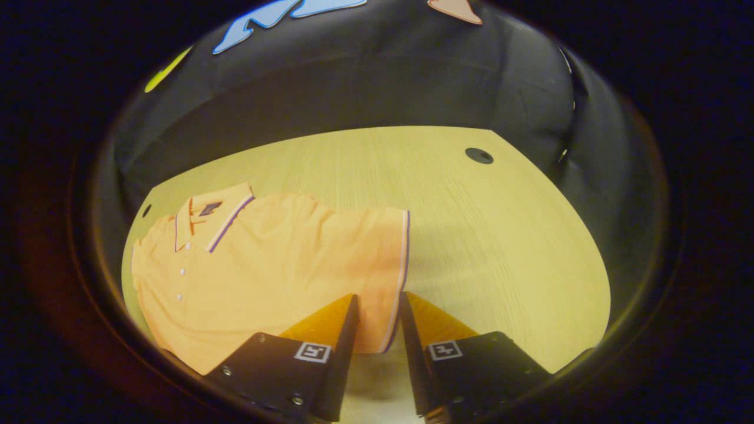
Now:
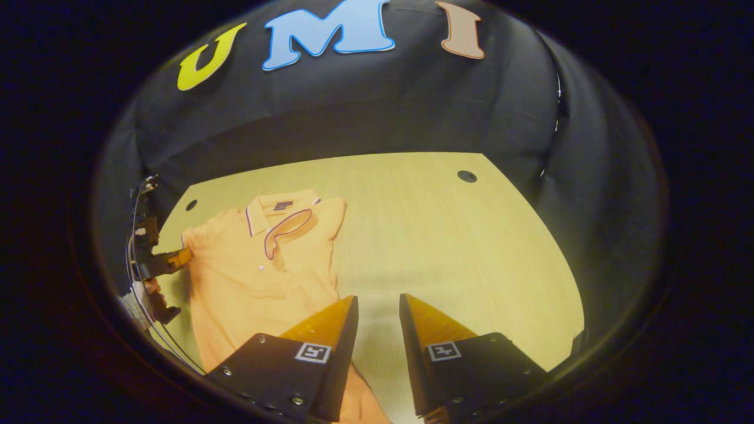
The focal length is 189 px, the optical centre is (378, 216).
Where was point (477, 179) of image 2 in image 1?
[493, 160]
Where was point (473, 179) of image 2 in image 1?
[488, 159]
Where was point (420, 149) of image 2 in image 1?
[409, 123]
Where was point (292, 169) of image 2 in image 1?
[239, 160]
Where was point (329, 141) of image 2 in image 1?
[283, 118]
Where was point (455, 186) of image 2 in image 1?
[465, 168]
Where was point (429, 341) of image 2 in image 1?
on the gripper
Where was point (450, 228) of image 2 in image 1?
[466, 243]
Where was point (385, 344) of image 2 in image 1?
out of view
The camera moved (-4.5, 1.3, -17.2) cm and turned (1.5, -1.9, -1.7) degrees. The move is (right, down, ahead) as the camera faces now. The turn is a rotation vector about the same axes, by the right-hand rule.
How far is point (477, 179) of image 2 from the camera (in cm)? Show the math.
Same point in image 1: (493, 160)
Lens distortion: too large to triangulate
Depth by eye ≈ 45.7 cm
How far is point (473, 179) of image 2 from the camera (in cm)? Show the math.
Same point in image 1: (488, 159)
Lens distortion: too large to triangulate
Depth by eye ≈ 45.9 cm
